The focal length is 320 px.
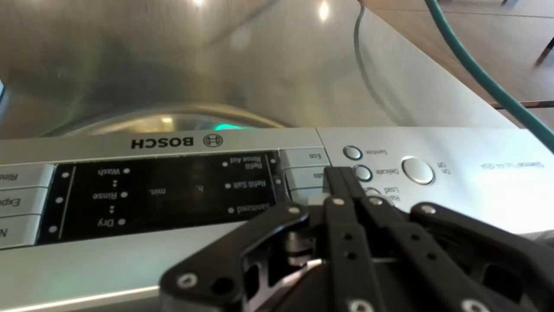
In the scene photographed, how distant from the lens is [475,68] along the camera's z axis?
24.5 cm

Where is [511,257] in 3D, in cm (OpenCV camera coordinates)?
(7.0, 3.0, 9.6)

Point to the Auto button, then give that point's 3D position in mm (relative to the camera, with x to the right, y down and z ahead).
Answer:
[303, 177], at (14, 12, 185)

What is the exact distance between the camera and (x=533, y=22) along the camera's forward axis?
594 mm

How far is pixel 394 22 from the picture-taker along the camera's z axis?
49.1cm

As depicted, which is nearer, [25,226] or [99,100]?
[25,226]

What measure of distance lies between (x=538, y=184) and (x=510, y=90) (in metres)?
0.20

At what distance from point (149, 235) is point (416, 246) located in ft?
0.38

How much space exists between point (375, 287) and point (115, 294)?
4.44 inches

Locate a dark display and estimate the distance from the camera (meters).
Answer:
(172, 193), 0.165 meters

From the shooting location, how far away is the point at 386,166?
0.20m

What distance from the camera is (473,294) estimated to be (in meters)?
0.07

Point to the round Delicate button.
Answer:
[362, 173]

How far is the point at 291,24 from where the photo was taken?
423 millimetres

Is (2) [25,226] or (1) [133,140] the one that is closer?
(2) [25,226]

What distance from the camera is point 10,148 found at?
0.17 meters

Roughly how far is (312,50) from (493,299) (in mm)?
330

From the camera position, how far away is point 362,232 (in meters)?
0.10

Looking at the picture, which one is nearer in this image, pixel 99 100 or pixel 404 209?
pixel 404 209

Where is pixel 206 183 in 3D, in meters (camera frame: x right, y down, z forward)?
(-0.039, 0.014, 0.172)
